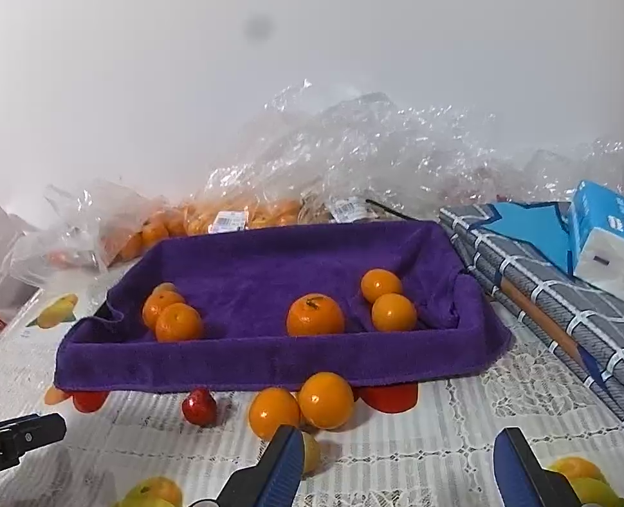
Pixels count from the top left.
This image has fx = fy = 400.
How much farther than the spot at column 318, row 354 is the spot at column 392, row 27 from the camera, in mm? About 246 mm.
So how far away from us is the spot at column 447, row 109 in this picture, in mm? About 518 mm.
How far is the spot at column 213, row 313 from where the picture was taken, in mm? About 357 mm.
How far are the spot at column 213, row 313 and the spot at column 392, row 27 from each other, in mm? About 444 mm.
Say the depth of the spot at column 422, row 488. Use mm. About 173 mm.
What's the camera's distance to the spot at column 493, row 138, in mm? About 488 mm.
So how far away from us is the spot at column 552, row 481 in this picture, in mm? About 66 mm.
